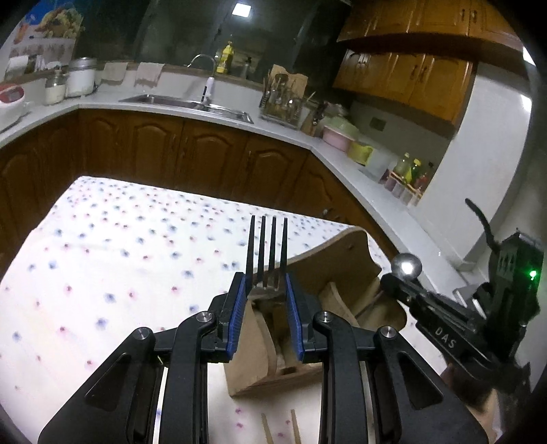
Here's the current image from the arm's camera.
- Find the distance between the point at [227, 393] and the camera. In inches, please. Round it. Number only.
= 7
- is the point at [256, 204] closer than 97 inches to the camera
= yes
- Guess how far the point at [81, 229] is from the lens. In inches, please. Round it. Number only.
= 10
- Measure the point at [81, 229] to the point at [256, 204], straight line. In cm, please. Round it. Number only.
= 111
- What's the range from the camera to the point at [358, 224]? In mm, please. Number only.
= 700
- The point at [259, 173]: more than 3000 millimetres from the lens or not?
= no
